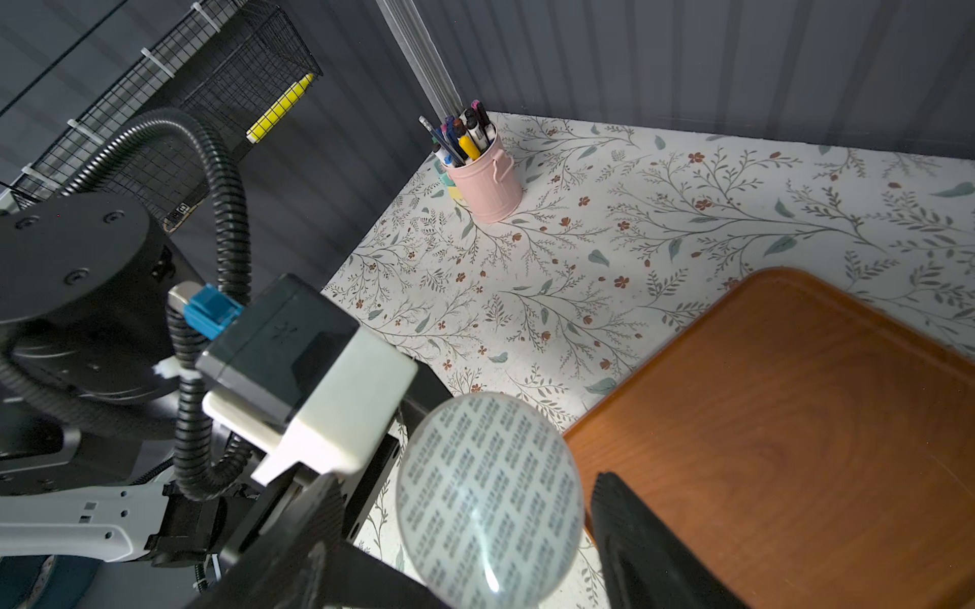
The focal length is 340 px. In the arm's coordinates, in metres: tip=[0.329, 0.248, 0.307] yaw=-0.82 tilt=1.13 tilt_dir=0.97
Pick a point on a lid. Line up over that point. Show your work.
Lid: pixel (490, 500)
Where the gripper would land: (480, 495)
Gap right in the image ≈ 0.002 m
Gap up in the image ≈ -0.001 m
Image right, in the arm's axes = (cos(yaw), sin(yaw)) = (cos(-0.82), sin(-0.82)) = (0.682, -0.731)
Image up, in the arm's axes = (-sin(yaw), cos(yaw)) = (0.731, 0.682)
Move = gap right · image right + gap up · image up = 0.002 · (0.682, -0.731) + (-0.001) · (0.731, 0.682) = (0.001, -0.002) m
Target = tip + move = (0.329, 0.248) + (0.001, -0.002) = (0.330, 0.246) m
Distance to move = √(0.001² + (-0.002)²) = 0.002 m
Lined up already (within 0.02 m)? 0.002 < 0.02, so yes
